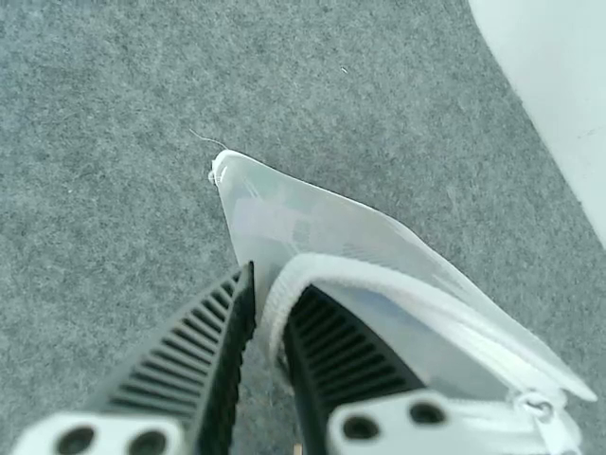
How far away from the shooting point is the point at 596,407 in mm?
450

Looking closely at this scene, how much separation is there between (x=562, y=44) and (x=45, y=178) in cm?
40.2

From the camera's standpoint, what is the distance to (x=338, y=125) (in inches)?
14.07

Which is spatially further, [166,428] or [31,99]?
[31,99]

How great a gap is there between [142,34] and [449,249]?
306 mm

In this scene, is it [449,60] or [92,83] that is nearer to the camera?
[92,83]

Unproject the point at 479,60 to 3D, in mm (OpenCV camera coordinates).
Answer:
(176, -168, 425)

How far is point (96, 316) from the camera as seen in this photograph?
0.27 m

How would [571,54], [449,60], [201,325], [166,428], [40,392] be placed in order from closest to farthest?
1. [166,428]
2. [201,325]
3. [40,392]
4. [571,54]
5. [449,60]

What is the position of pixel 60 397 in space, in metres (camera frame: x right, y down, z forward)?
(-0.146, 0.101, 0.259)

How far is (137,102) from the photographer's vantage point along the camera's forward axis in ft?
0.96

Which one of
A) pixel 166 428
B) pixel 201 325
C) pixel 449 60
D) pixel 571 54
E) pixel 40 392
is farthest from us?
pixel 449 60

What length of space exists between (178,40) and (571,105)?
33.7 cm

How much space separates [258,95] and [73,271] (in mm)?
180

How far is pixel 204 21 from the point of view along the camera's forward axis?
31.6 cm

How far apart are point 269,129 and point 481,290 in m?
0.25

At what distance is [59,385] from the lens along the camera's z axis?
26.0 centimetres

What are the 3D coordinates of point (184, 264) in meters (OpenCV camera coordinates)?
(-0.082, 0.024, 0.296)

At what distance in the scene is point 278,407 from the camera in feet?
1.01

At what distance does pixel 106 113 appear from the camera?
28.5cm

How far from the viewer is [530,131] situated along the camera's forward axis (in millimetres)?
448

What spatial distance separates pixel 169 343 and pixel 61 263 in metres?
0.21

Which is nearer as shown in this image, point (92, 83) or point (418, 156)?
point (92, 83)
